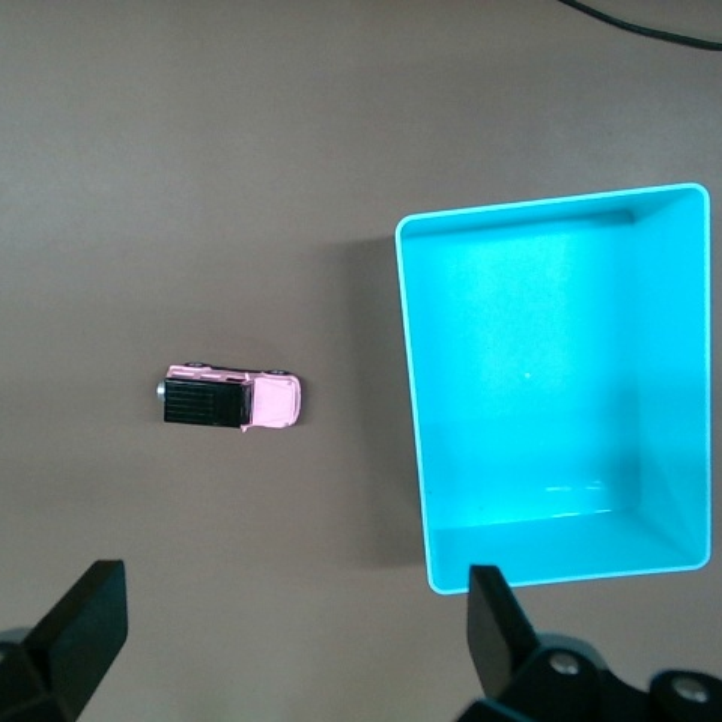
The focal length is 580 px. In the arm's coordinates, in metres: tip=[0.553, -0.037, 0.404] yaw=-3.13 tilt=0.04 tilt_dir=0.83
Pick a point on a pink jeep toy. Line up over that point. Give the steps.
Pink jeep toy: at (233, 400)
Where the gripper would land: (338, 363)
Gap right in the image ≈ -0.093 m
Gap up in the image ≈ -0.026 m
Image right, in the arm's axes = (cos(yaw), sin(yaw)) = (cos(-3.13), sin(-3.13)) = (-1.000, -0.012)
Image up, in the arm's axes = (-sin(yaw), cos(yaw)) = (0.012, -1.000)
Move = gap right · image right + gap up · image up = -0.093 · (-1.000, -0.012) + (-0.026) · (0.012, -1.000) = (0.093, 0.027) m
Target = tip + move = (0.553, -0.037) + (0.093, 0.027) = (0.646, -0.010) m
Length of the move = √(0.093² + 0.027²) = 0.097 m
Lined up before moving (within 0.02 m)? 0.097 ≥ 0.02, so no
